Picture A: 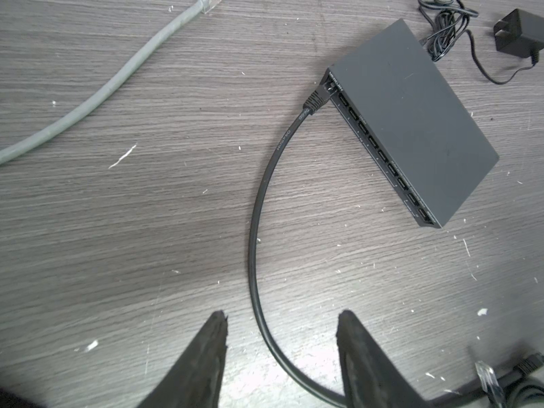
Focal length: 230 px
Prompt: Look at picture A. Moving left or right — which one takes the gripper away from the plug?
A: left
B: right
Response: A

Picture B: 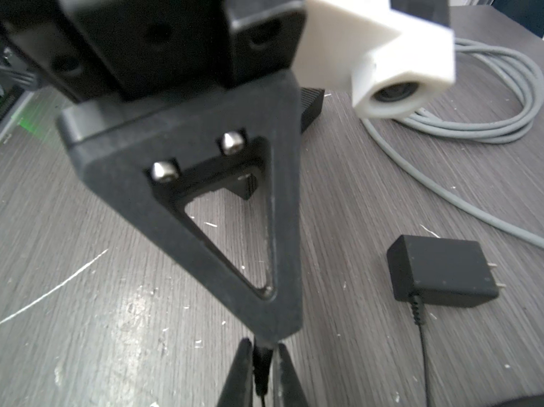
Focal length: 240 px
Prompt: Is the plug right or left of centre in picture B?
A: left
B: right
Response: B

